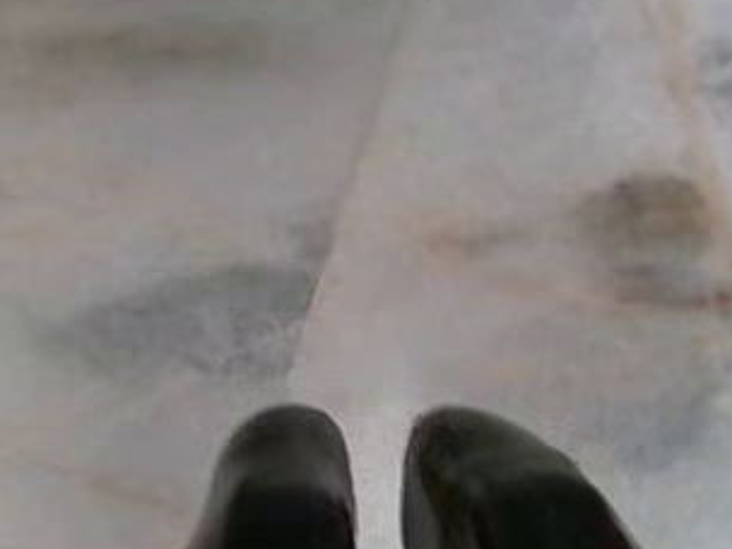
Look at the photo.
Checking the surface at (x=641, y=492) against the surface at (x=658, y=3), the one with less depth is the surface at (x=641, y=492).
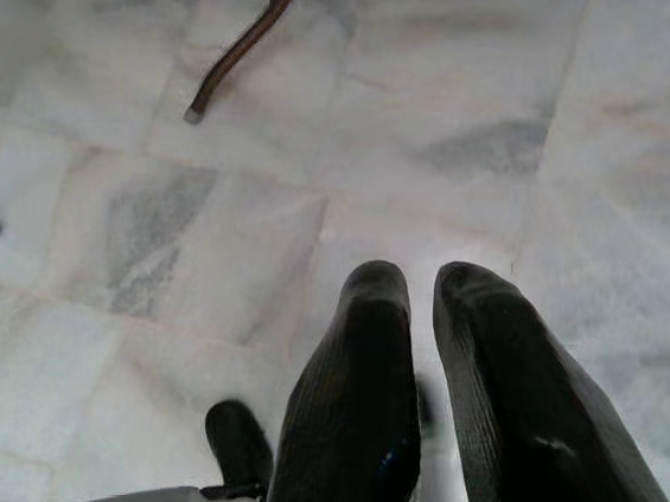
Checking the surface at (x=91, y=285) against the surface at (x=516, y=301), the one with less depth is the surface at (x=516, y=301).
